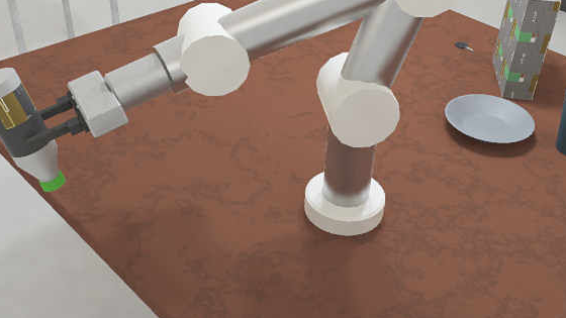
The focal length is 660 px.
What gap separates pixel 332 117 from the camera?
2.684 ft

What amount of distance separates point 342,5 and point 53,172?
1.367ft

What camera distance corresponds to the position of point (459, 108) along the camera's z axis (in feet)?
3.918

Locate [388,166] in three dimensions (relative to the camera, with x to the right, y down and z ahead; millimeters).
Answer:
(172, 11, 1072)

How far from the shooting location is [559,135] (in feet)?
3.642

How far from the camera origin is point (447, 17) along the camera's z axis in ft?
5.056

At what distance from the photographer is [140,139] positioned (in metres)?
1.106

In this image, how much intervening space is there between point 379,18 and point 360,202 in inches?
10.99

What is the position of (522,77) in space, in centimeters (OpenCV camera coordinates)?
(44.9, -15.4, 122.5)

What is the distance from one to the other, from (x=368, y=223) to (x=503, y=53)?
0.557 m

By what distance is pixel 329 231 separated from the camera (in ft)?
3.067

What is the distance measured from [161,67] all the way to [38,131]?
0.548ft

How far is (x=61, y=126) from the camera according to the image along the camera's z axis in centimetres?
79.6

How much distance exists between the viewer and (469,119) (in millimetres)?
1184

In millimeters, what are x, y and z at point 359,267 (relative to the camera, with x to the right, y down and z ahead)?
(103, 146, 890)

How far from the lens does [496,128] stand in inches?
45.81
